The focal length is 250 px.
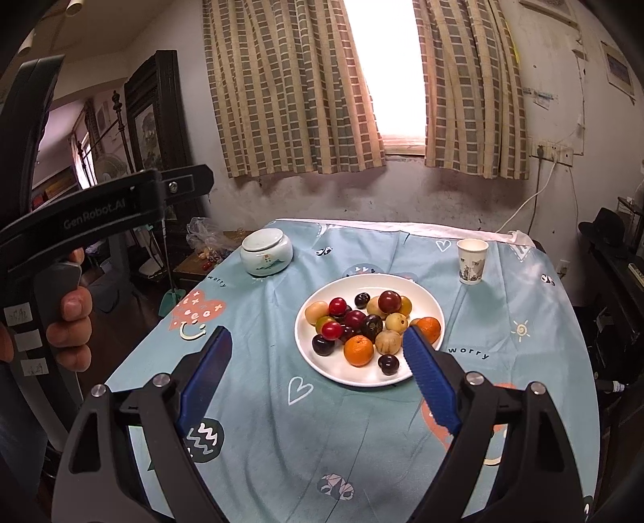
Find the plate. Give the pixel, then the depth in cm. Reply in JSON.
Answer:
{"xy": [362, 380], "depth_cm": 33.3}

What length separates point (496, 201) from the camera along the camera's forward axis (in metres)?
0.908

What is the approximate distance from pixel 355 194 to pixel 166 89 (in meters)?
1.408

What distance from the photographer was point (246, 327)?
1.545 feet

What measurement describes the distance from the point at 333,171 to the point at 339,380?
2.931 feet

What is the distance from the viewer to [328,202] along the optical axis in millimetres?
1285

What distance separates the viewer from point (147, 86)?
1065 mm

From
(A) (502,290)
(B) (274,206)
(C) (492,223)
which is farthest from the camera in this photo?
(B) (274,206)

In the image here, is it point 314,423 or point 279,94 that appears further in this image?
point 279,94

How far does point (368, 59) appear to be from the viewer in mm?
788

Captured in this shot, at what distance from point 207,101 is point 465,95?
54.59 inches

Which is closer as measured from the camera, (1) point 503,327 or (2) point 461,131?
(1) point 503,327

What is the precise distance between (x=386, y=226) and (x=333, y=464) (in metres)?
0.626

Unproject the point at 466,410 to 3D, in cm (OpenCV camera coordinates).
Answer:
(5.0, 5.0, 6.2)

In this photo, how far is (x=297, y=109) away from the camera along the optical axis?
3.082 ft

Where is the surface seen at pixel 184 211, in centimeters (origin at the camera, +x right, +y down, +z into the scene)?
(-91.6, -34.8, 148.9)

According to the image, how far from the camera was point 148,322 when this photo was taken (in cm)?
172.5

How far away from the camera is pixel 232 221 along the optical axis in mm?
1615
